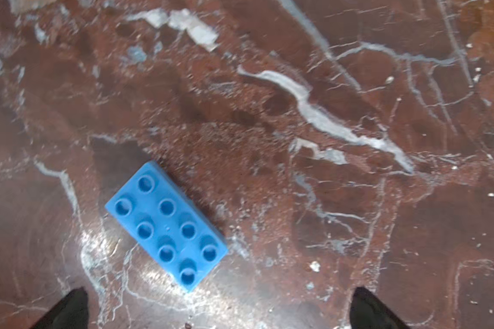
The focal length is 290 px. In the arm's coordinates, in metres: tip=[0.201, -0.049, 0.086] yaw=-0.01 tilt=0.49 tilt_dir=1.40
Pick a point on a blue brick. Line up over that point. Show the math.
Blue brick: at (163, 220)
Where the gripper would land: (205, 245)
Gap right in the image: about -0.022 m
Gap up in the image: about 0.013 m
Image right, in the arm's axes = (cos(yaw), sin(yaw)) = (cos(-0.01), sin(-0.01)) = (1.000, -0.010)
Image up, in the arm's axes = (-sin(yaw), cos(yaw)) = (0.010, 1.000)
Move = gap right * image right + gap up * image up = -0.022 * (1.000, -0.010) + 0.013 * (0.010, 1.000) = (-0.022, 0.013) m
Goal = tip + move = (0.201, -0.049) + (-0.022, 0.013) = (0.179, -0.036) m
Length of the move = sqrt((-0.022)^2 + 0.013^2) = 0.026 m
Lined up to begin with (within 0.02 m)? 0.026 >= 0.02, so no
